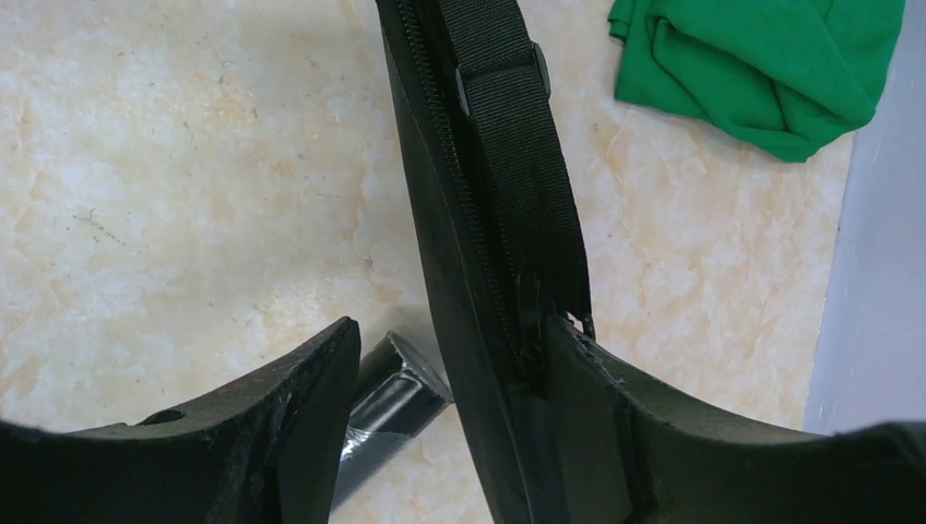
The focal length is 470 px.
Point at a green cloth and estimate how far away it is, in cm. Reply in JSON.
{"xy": [767, 68], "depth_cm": 33.7}
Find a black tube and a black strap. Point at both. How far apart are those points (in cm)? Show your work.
Black tube: at (400, 399), depth ~ 30.2 cm
Black strap: at (502, 82), depth ~ 13.7 cm
Difference in the image plane ~ 14.8 cm
Depth difference = 30.2 - 13.7 = 16.5 cm
Straight-line distance = sqrt(difference in the image plane**2 + depth difference**2) = sqrt(14.8**2 + 16.5**2) = 22.2 cm
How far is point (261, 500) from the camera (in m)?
0.078
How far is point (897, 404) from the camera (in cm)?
41.8
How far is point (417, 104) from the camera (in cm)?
13.9
